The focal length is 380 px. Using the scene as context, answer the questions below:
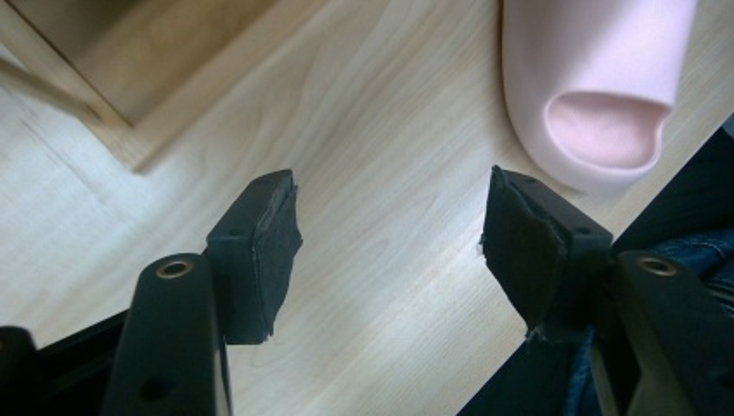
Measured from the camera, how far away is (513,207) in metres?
0.097

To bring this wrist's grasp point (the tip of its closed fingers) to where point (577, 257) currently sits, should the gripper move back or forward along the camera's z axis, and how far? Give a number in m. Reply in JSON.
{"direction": "back", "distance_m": 0.031}

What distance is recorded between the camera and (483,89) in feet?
0.918

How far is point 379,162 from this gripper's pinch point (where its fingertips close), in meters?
0.164

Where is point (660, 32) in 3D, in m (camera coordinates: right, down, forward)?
(0.174, -0.105, 0.221)

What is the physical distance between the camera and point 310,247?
0.261 meters

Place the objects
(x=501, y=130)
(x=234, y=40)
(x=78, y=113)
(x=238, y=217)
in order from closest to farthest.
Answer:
(x=238, y=217)
(x=78, y=113)
(x=234, y=40)
(x=501, y=130)

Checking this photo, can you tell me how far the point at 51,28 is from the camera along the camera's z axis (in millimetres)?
242

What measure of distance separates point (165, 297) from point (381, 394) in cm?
23.4

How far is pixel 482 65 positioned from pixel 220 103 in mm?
191

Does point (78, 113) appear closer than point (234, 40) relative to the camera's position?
Yes

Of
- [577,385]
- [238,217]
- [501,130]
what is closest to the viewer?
[238,217]

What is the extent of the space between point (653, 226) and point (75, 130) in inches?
19.55

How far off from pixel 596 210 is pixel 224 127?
282mm

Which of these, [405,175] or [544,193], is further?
[405,175]

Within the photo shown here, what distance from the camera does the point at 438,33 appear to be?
276mm

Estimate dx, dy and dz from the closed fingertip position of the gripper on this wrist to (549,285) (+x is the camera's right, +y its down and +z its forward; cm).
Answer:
(3.4, 2.1, -2.8)

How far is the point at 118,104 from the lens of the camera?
0.247 metres

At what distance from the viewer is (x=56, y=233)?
0.242 m

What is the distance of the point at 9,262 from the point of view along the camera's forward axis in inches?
9.37

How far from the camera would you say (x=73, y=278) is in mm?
242

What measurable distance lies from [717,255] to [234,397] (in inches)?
16.16

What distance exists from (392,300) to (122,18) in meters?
0.264

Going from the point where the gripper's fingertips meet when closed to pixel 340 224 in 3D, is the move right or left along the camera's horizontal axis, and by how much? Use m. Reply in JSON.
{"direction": "left", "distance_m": 0.024}

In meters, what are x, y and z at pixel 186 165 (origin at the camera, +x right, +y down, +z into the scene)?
(-0.122, -0.029, 0.252)

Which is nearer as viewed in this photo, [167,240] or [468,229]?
[167,240]

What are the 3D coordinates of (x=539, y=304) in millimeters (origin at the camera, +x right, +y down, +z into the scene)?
(38, 21, 84)
